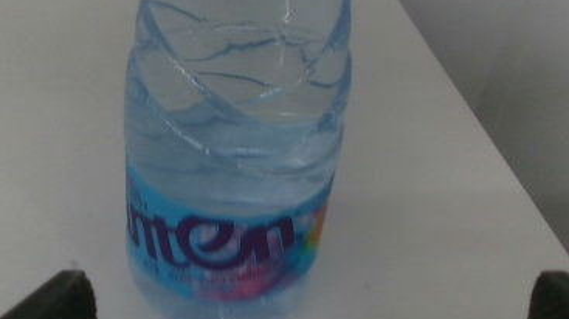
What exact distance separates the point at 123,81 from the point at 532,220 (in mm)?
203

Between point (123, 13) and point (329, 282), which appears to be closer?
point (329, 282)

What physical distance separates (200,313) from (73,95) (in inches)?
5.76

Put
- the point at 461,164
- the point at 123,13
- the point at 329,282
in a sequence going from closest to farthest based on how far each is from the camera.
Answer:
the point at 329,282, the point at 461,164, the point at 123,13

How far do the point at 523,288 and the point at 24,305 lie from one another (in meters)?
0.22

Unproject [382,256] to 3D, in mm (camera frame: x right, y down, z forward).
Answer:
(38, 38, 277)

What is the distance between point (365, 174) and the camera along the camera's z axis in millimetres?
316

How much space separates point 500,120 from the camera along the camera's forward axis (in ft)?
1.97

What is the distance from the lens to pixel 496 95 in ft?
1.99

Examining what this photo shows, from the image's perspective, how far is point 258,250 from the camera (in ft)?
0.65

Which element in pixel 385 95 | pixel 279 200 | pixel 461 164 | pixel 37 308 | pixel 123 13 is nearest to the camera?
pixel 37 308

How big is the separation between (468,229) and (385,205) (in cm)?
3.6

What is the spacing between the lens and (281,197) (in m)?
0.19

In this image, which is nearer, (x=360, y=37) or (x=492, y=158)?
(x=492, y=158)

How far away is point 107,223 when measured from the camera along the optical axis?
0.27 m

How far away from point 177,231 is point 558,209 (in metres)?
0.40

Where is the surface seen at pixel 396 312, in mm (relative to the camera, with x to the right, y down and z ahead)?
(40, 55, 255)

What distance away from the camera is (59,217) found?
26.7cm

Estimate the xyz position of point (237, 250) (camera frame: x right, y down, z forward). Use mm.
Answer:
(-13, 25, 196)

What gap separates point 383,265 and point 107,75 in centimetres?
17.1

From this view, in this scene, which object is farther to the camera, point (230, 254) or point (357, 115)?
point (357, 115)

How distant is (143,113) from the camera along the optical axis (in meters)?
0.18

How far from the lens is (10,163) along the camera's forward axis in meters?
0.29
